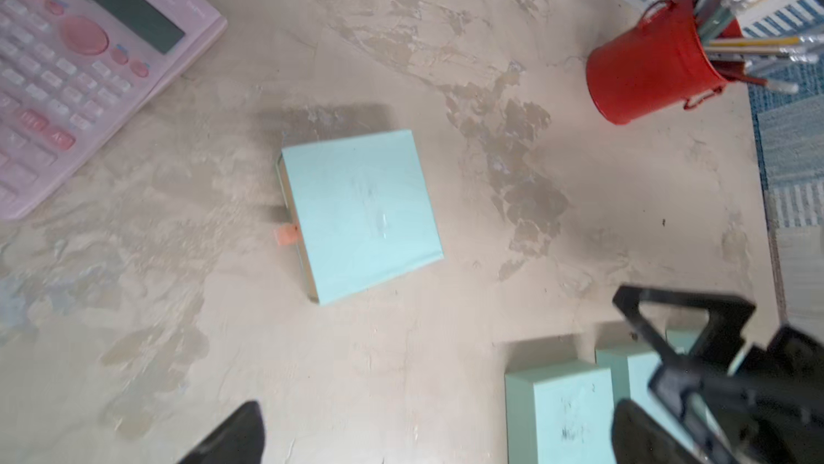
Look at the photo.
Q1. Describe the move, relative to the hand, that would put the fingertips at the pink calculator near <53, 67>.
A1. 19.3 centimeters to the left, 6.2 centimeters up and 13.2 centimeters forward

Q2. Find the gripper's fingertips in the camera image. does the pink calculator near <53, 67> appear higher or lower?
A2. higher

